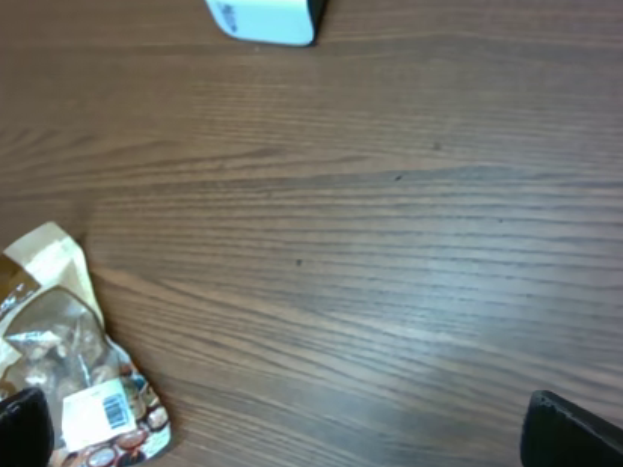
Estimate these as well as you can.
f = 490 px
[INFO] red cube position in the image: not in view
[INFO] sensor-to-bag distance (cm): 38
